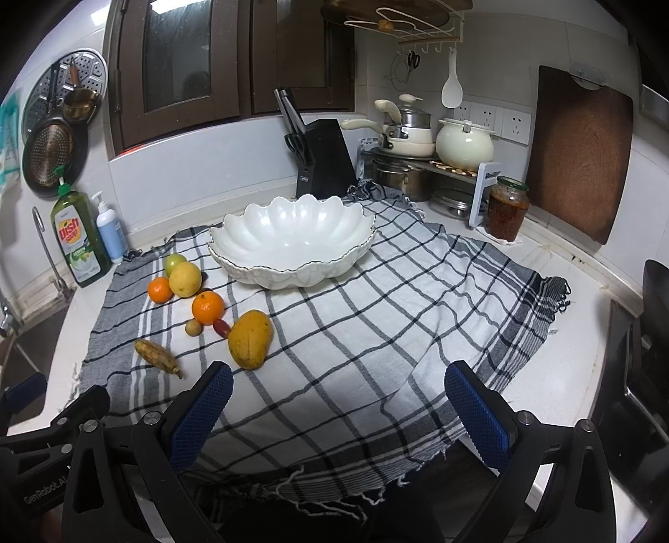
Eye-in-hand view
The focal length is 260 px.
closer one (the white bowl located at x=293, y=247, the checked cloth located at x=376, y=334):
the checked cloth
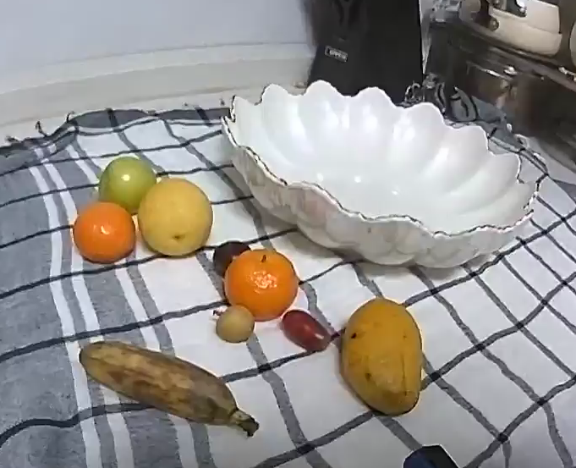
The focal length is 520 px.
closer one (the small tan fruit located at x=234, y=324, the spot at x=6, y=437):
the spot at x=6, y=437
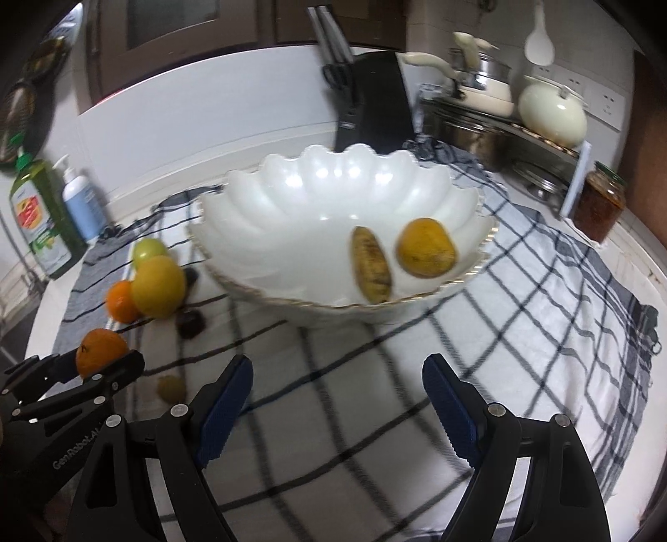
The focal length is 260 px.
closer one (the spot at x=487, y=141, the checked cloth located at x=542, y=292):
the checked cloth located at x=542, y=292
